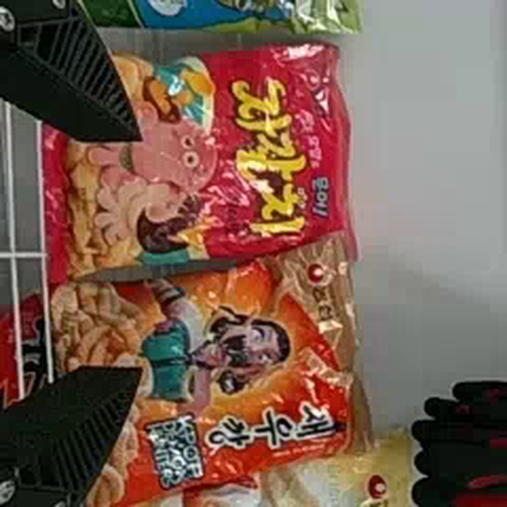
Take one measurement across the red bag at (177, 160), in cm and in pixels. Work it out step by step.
True span: about 21.9 cm
Opposite edges: (46, 172), (347, 145)
Apparent span = sqrt((347 - 46)^2 + (172 - 145)^2) = 302 px
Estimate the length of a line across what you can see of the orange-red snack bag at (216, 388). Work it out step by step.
True span: about 15.0 cm
Opposite edges: (196, 274), (232, 478)
Apparent span = sqrt((232 - 196)^2 + (478 - 274)^2) = 207 px
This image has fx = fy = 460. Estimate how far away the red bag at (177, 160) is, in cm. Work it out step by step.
Distance from the camera = focal length * true span / apparent span = 460 * 21.9 / 302 = 33.4 cm
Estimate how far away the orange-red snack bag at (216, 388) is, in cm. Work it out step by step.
Distance from the camera = focal length * true span / apparent span = 460 * 15.0 / 207 = 33.3 cm
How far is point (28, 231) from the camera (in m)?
0.443
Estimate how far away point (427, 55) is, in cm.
38.1
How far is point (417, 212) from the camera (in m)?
0.382
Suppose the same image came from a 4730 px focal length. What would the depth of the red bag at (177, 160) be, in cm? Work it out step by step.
Distance from the camera = focal length * true span / apparent span = 4730 * 21.9 / 302 = 343.0 cm
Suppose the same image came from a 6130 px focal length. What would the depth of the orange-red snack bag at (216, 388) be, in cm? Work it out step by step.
Distance from the camera = focal length * true span / apparent span = 6130 * 15.0 / 207 = 444.2 cm
